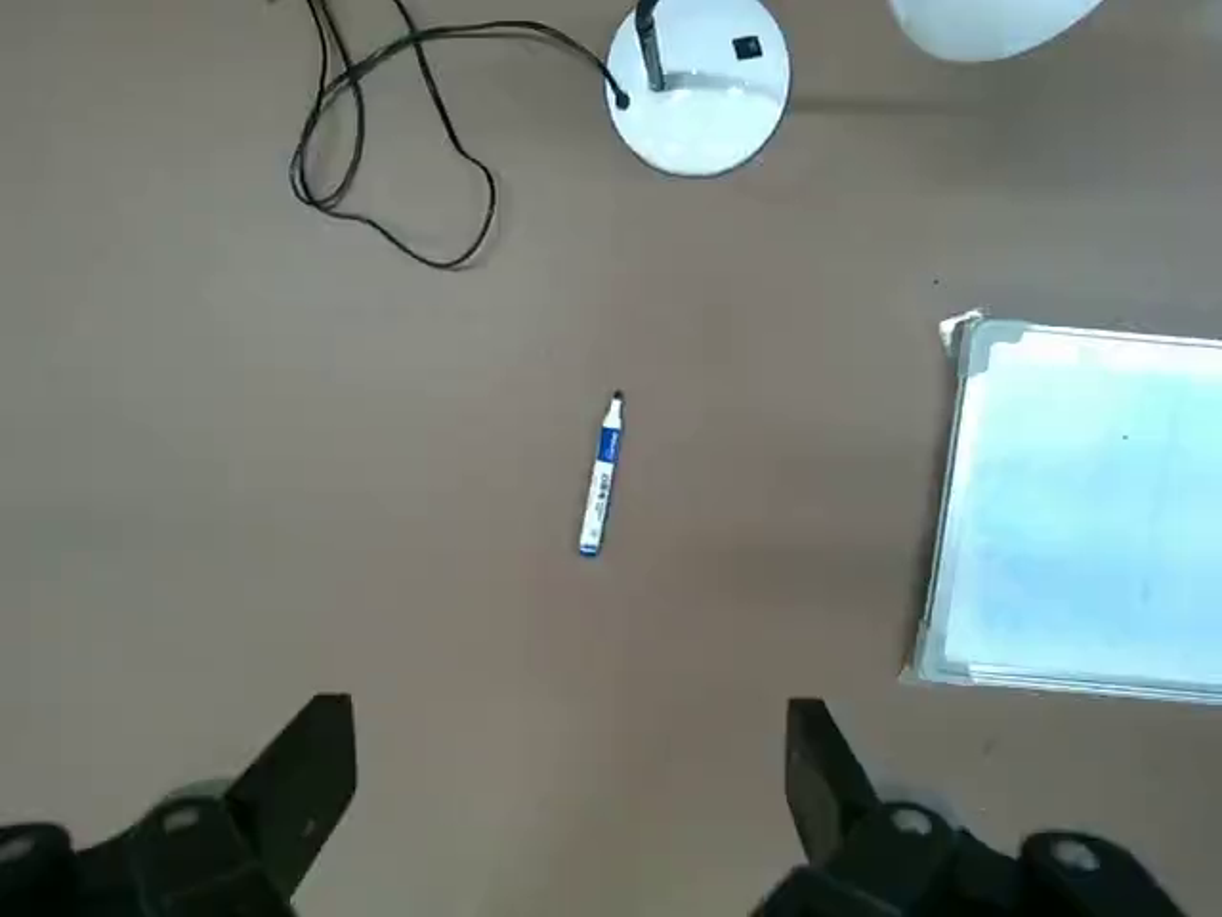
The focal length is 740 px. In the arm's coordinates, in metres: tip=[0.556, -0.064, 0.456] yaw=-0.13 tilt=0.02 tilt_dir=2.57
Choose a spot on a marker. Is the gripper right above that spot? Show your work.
Marker: at (613, 425)
Spot straight below the gripper: (623, 465)
Gap right in the picture ≈ -0.007 m
Gap up in the picture ≈ 0.033 m
Picture right, in the arm's axes = (cos(yaw), sin(yaw)) = (cos(-0.13), sin(-0.13)) = (0.992, -0.130)
Picture up, in the arm's axes = (-sin(yaw), cos(yaw)) = (0.130, 0.992)
Move = gap right * picture right + gap up * picture up = -0.007 * (0.992, -0.130) + 0.033 * (0.130, 0.992) = (-0.003, 0.034) m
New position = tip + move = (0.556, -0.064) + (-0.003, 0.034) = (0.553, -0.030) m
Distance to move = sqrt((-0.003)^2 + 0.034^2) = 0.034 m
Lined up (within 0.02 m)? 0.034 >= 0.02, so no
